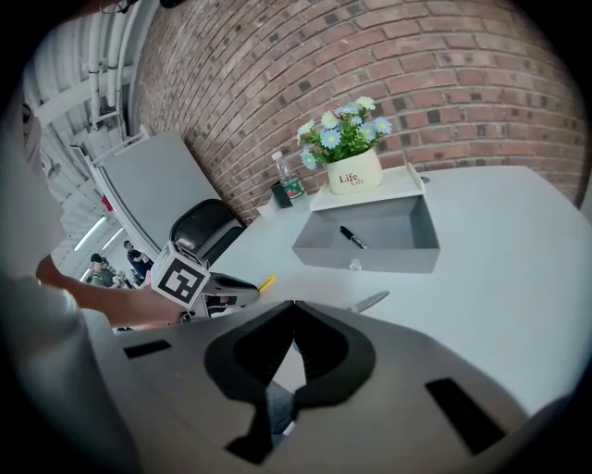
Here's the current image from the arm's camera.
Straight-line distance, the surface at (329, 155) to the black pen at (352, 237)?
About 183 mm
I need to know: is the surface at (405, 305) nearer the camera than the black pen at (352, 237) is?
Yes
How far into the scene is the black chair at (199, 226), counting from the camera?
About 695 mm
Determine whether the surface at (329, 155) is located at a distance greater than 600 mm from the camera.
No
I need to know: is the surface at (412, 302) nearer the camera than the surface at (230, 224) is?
Yes
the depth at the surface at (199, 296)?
About 169 mm
